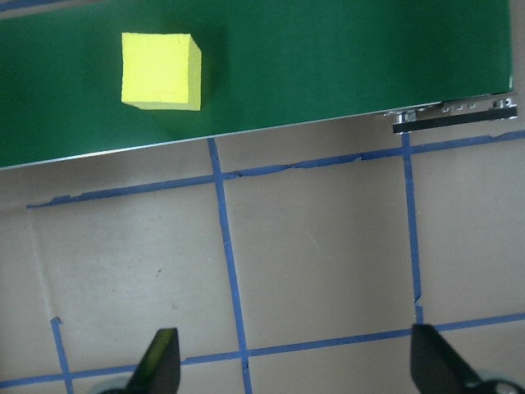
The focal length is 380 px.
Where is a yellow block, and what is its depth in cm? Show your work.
Pixel: (161, 75)
Edge pixels: (123, 71), (200, 71)
Apparent span = 200 − 123 = 77 px
Physical span ≈ 7.5 cm
Distance from the camera = focal length × physical span / apparent span = 380 × 7.5 / 77 = 37.0 cm
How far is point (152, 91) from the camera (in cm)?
36.8
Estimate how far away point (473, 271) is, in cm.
51.7
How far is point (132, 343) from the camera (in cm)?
53.1
